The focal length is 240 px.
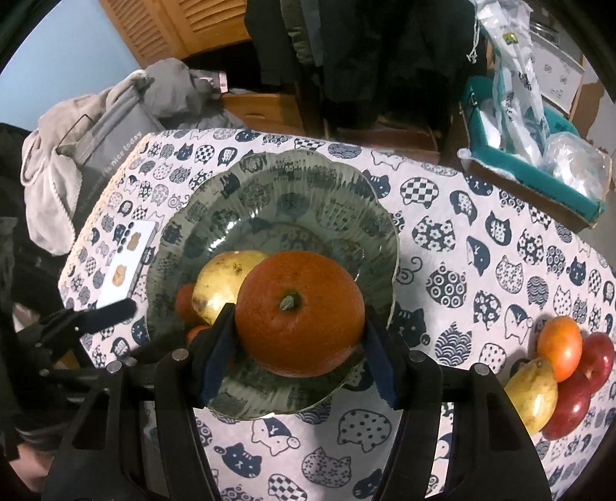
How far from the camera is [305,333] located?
0.089 m

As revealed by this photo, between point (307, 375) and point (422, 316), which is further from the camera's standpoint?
point (422, 316)

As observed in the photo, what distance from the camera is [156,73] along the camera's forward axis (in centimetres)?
49.0

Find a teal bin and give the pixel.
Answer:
[539,173]

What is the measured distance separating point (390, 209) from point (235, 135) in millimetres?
247

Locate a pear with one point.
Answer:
(533,392)

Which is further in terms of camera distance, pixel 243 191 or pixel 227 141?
pixel 227 141

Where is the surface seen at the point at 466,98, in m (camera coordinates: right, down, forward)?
(0.331, -0.295, 0.305)

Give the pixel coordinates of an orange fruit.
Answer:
(560, 345)

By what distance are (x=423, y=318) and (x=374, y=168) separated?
6.47 inches

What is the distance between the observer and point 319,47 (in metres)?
0.332

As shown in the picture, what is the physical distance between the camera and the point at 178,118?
0.620 m

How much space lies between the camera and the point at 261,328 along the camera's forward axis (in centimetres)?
9.3

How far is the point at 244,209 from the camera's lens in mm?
280

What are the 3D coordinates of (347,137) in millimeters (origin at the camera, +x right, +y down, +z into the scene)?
(144, -326, 627)

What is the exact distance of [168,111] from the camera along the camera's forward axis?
56.3 cm

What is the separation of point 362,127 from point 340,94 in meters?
0.266

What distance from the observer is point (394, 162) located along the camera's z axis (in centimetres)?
23.6

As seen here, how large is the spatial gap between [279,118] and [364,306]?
762mm
